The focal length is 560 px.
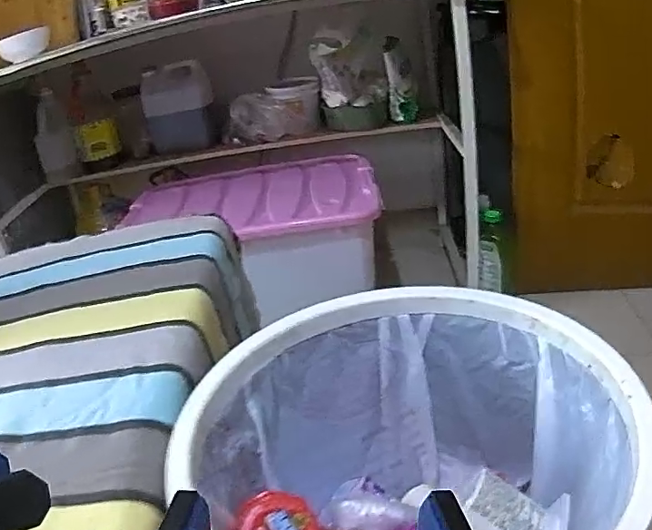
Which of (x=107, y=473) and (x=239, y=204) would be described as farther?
(x=239, y=204)

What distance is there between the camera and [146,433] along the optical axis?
0.282 meters

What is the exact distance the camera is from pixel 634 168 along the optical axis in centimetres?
111.9

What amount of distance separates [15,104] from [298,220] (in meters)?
0.834

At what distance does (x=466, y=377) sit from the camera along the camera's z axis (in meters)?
0.366

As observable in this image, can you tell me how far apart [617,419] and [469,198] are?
32.95 inches

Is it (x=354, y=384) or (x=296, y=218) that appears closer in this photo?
(x=354, y=384)

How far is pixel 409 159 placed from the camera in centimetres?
145.8

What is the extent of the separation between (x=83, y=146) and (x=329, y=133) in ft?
1.987

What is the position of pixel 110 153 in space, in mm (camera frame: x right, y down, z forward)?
(-531, -294, 1311)

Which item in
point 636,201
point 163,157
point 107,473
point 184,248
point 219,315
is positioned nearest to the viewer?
point 107,473

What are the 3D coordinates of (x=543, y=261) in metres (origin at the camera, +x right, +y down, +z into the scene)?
(0.503, -0.021, 1.233)

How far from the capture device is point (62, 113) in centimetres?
125.0

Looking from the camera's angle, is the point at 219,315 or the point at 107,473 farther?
the point at 219,315

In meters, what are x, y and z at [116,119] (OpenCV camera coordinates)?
(-0.511, -0.379, 1.296)

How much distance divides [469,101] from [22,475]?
3.140 feet

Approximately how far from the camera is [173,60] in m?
1.308

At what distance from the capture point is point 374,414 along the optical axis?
14.67 inches

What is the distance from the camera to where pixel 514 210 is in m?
1.192

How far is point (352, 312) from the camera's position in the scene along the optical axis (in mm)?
359

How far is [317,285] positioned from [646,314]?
2.564 ft

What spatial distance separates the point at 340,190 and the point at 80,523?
0.925 metres

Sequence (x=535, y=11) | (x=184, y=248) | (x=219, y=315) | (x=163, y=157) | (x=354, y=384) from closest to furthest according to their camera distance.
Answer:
(x=354, y=384) → (x=219, y=315) → (x=184, y=248) → (x=535, y=11) → (x=163, y=157)
